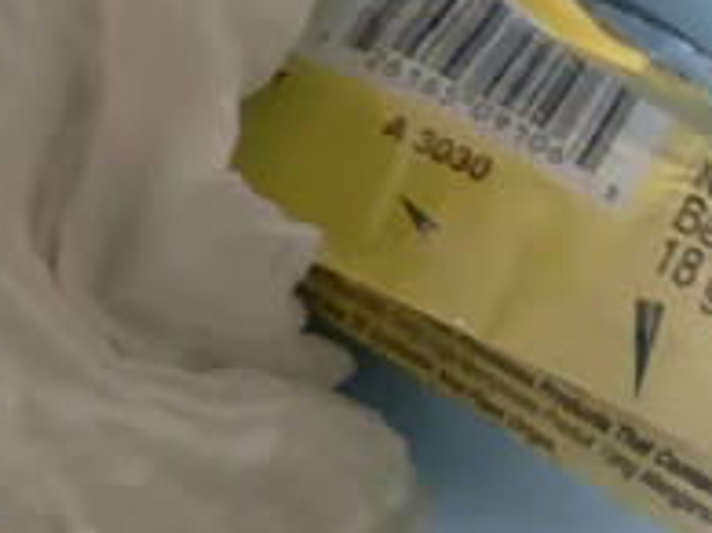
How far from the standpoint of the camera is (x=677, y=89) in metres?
0.105

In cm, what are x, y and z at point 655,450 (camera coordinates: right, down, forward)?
(2.3, 1.4, 9.1)

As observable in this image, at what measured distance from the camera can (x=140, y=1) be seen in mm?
85

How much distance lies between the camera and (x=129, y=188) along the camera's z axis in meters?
0.088

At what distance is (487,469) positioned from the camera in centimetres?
13.5

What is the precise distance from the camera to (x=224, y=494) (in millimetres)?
89

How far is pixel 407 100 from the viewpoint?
0.098m

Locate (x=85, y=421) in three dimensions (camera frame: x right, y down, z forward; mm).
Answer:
(-20, 11, 86)

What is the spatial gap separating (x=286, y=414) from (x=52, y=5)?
0.034 meters

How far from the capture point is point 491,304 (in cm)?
9.4

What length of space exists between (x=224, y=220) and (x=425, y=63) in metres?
0.023

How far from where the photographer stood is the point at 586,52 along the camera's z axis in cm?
10.3

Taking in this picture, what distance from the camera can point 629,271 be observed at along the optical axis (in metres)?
0.095

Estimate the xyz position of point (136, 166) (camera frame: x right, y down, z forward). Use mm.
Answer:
(-16, -7, 88)
